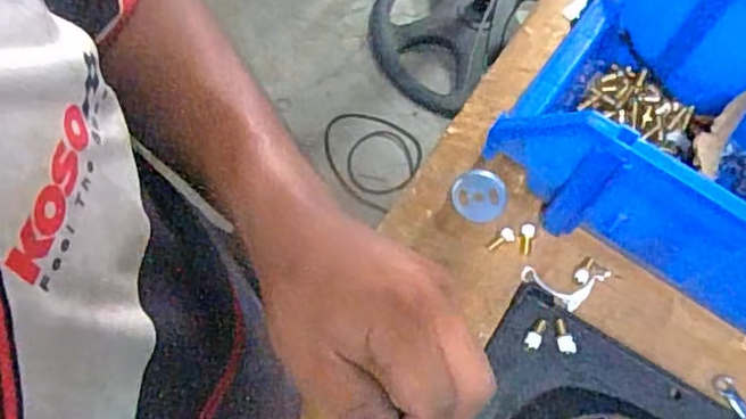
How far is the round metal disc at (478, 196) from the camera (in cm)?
64.9
